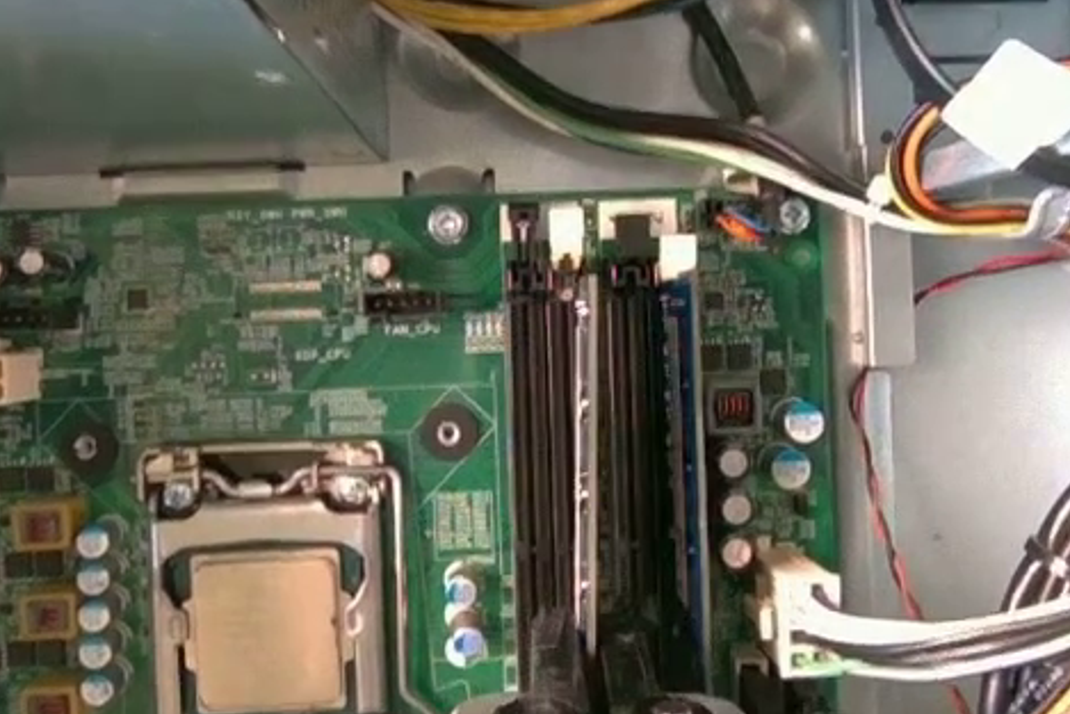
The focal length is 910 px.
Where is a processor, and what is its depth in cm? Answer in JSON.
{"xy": [268, 621], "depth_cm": 18.2}
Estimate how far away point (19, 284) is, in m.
0.186
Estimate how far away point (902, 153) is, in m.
0.168
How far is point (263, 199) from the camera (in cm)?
19.2
